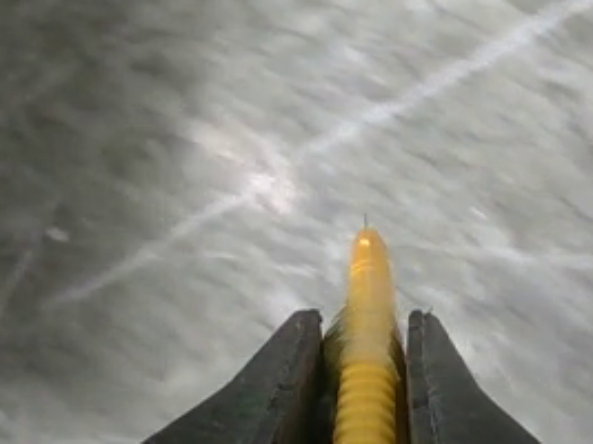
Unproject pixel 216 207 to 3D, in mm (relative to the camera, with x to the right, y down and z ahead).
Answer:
(-30, -6, 346)

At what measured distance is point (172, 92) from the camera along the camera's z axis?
34.3cm

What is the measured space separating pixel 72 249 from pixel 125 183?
3.8 cm

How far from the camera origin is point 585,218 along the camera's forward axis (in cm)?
30.2

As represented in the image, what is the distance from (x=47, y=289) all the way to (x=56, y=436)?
2.55 inches

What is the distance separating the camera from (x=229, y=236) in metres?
0.346

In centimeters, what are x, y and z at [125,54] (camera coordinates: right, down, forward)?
(-6.5, -6.5, 34.7)

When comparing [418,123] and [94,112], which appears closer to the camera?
[418,123]

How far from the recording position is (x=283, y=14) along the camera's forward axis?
324 millimetres

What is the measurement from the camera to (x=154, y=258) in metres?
0.358

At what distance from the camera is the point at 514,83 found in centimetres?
30.2

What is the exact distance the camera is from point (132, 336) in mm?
367

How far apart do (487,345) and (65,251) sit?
0.175 meters

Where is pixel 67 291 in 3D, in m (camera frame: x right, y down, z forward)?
(-0.093, 0.029, 0.373)

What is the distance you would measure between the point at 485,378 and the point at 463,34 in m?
0.127

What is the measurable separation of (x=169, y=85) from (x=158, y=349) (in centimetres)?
10.7

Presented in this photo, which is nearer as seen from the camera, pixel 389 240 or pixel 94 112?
pixel 389 240

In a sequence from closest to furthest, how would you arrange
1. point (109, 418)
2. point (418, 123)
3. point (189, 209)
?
point (418, 123)
point (189, 209)
point (109, 418)

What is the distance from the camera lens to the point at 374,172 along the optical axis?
32.3 cm

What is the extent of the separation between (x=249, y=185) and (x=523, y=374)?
0.125 meters

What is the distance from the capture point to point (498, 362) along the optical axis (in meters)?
0.321

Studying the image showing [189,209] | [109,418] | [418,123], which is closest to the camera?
[418,123]

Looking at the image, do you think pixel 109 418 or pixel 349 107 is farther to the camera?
pixel 109 418
